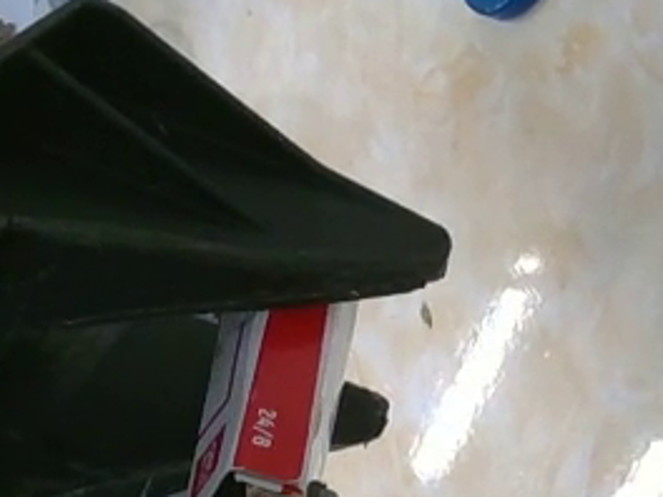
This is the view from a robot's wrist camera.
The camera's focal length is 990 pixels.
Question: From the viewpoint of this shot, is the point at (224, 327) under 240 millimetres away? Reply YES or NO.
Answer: YES

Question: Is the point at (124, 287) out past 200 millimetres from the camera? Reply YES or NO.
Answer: NO

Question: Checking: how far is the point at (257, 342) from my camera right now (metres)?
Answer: The point at (257, 342) sits about 0.155 metres away.

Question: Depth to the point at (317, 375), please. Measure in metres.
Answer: 0.150 metres, roughly.

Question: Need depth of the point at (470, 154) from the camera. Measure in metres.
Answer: The depth is 0.286 metres.

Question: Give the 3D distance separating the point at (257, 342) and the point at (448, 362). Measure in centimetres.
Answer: approx 14.9 centimetres

